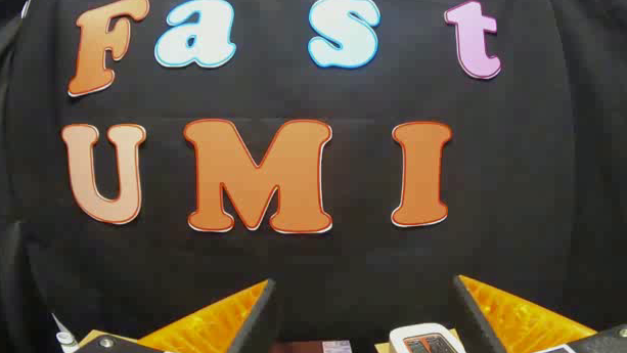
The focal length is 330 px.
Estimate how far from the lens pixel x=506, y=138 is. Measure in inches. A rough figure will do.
The estimated depth of pixel x=506, y=138 from the camera is 32 in.

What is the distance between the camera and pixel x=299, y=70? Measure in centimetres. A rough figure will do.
The distance from the camera to pixel x=299, y=70 is 77 cm.

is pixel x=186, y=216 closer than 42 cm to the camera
No.

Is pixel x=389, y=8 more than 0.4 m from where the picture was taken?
Yes.

